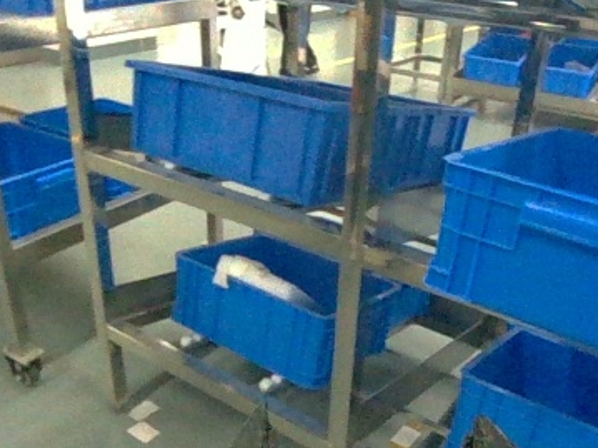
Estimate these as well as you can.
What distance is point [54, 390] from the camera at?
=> Close to 1720mm.
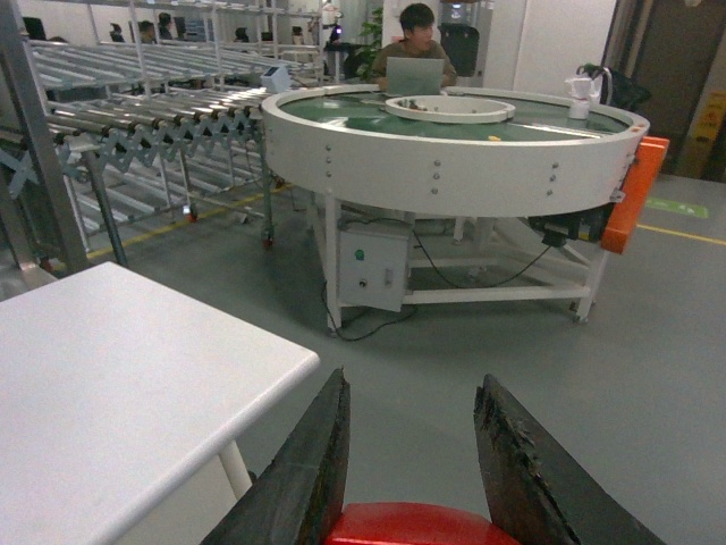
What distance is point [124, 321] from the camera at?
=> Close to 656mm.
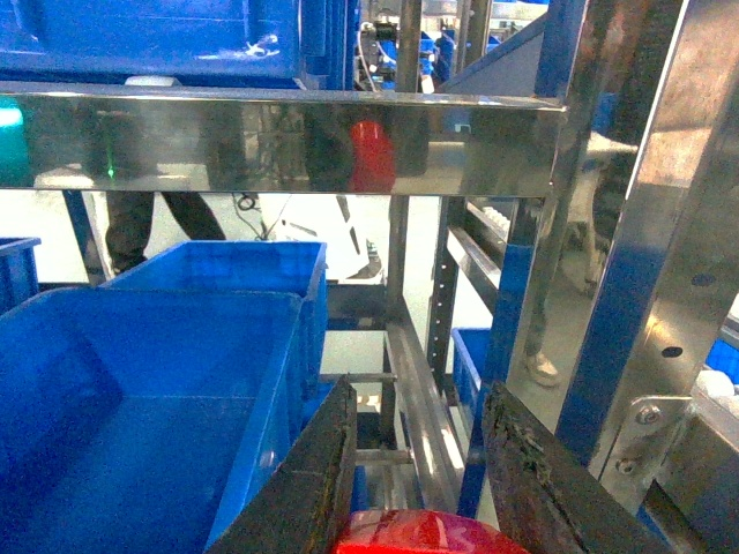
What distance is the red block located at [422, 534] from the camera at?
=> Close to 76mm.
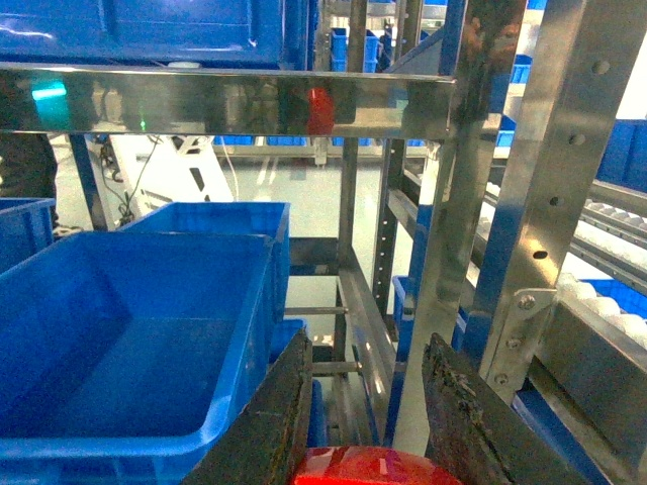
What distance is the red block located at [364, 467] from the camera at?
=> Close to 78mm.
